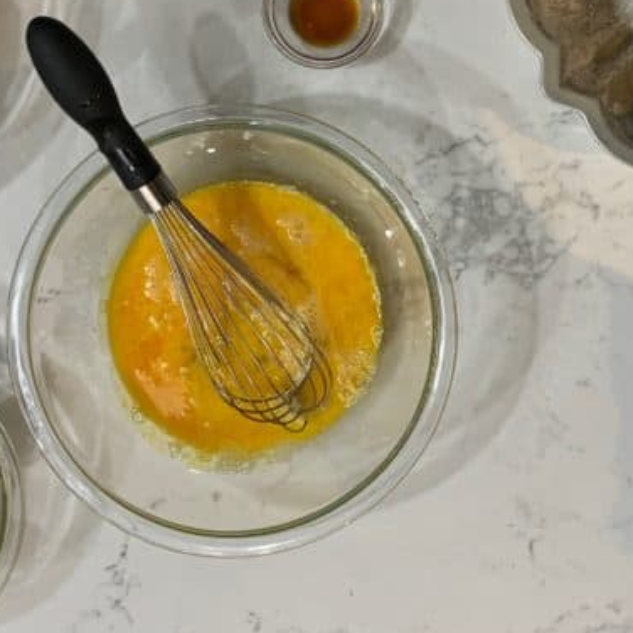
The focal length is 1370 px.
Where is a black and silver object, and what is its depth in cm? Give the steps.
Position in the image: (196, 258)
Opposite edges: (34, 19), (303, 423)
Size in pixels = sqrt((303 - 34)^2 + (423 - 19)^2) = 485 px
Actual size ≈ 25.4 cm
Distance from the camera = focal length * actual size / size in pixels = 1370 * 25.4 / 485 = 71.7 cm
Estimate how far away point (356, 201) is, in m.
0.747
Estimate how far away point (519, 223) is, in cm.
74.7
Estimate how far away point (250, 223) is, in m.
0.742
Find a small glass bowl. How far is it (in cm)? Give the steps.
Position in the image: (103, 403)
Opposite edges: (32, 430), (440, 251)
Size in pixels = sqrt((440 - 32)^2 + (430 - 251)^2) = 446 px
Actual size ≈ 24.1 cm
Distance from the camera = focal length * actual size / size in pixels = 1370 * 24.1 / 446 = 74.0 cm
